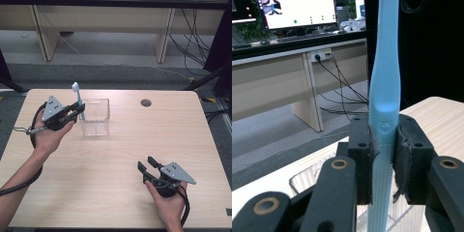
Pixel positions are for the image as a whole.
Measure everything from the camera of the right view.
How far off is the surface at [403, 50] from the light blue toothbrush at [382, 97]? 4.4 feet
Tell me how far into the scene the light blue toothbrush at [382, 97] sits, measured from the camera. 0.3 feet
Is the surface at [403, 50] set back farther from the camera than the surface at [342, 106]? Reply YES or NO. NO
Estimate the camera's range to the surface at [260, 125]. 6.8 feet
Give me the depth of the surface at [301, 42]. 3.4 feet
